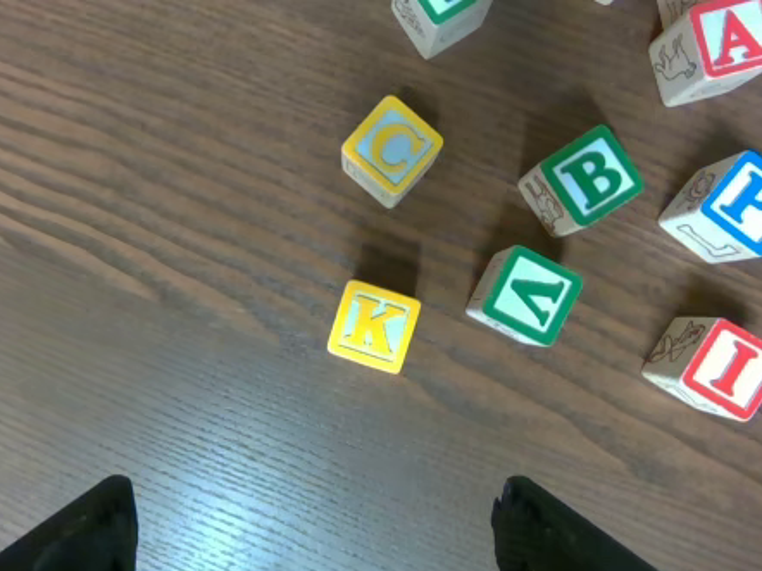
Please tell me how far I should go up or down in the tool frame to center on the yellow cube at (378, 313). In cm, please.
2.4 down

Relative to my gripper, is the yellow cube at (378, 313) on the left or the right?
right

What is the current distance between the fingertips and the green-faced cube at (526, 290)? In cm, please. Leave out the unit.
15.2

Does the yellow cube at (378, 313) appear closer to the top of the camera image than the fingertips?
yes

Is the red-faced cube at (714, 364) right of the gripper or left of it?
right

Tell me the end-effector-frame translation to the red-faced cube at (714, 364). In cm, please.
15.3 to the right; 3.8 down; 10.9 forward

